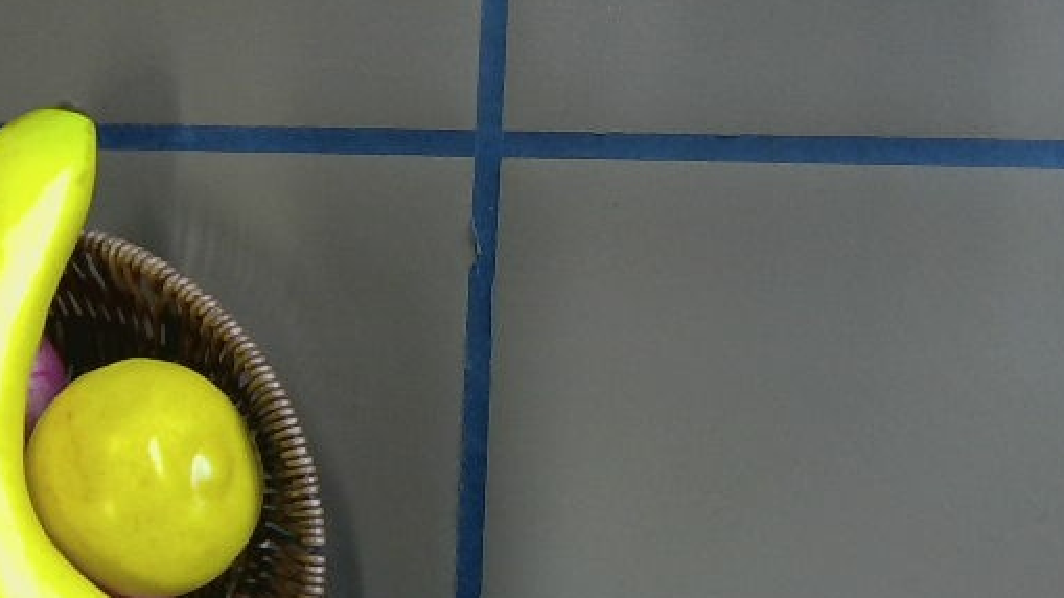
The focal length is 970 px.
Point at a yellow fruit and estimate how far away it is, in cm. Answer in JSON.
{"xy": [145, 481], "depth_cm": 29.6}
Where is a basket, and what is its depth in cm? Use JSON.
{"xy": [122, 304], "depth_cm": 35.6}
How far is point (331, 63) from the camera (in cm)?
37.1
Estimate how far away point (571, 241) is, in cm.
36.1
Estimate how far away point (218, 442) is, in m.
0.31
